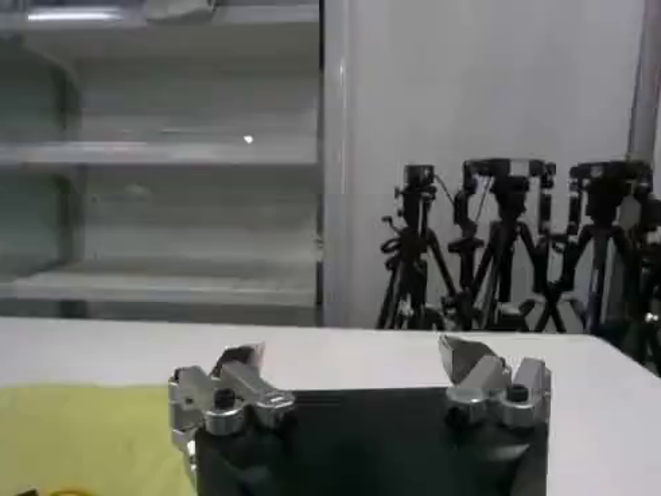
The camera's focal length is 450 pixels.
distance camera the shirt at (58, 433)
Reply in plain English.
Approximately 40cm.
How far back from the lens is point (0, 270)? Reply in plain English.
That's 129cm.
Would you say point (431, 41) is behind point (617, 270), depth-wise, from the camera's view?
yes
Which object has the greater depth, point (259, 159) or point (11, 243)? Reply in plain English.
That's point (11, 243).
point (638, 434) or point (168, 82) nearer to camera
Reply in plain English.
It looks like point (638, 434) is nearer.
